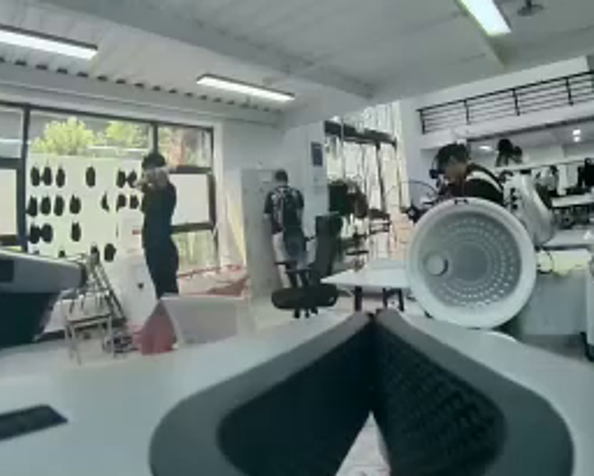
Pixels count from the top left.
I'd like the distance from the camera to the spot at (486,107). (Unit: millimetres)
3798mm
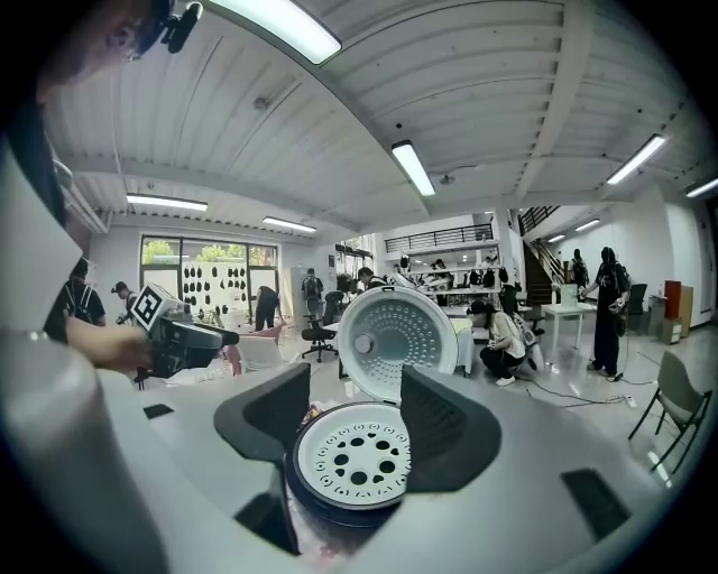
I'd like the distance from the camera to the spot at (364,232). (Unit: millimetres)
4217mm
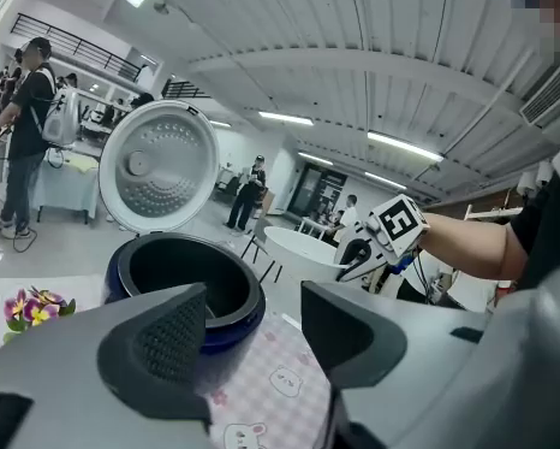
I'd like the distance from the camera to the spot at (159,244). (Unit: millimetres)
312mm
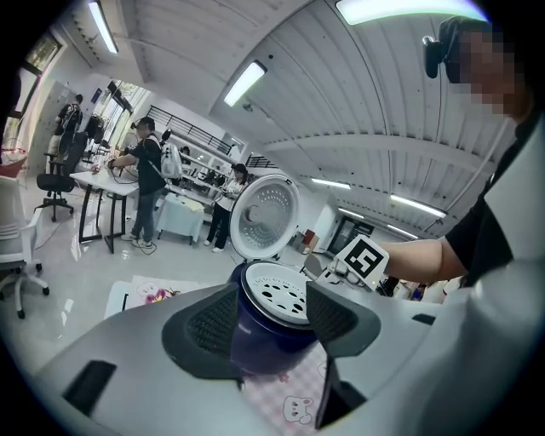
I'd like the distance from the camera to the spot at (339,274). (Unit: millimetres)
230mm
